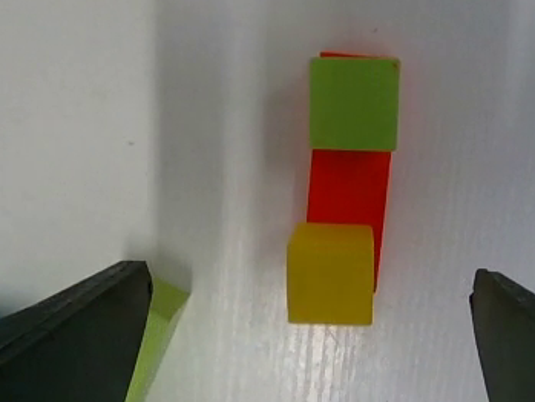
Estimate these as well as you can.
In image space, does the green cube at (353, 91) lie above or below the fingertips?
The green cube at (353, 91) appears above the fingertips in the image.
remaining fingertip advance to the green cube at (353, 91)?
Looking down the gripper's axis, the fingertips are behind the green cube at (353, 91) by 45 mm.
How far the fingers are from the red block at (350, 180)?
The straight-line distance between the gripper tips and the red block at (350, 180) is 51 mm.
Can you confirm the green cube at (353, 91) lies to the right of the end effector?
yes
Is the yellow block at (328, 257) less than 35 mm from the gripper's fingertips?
yes
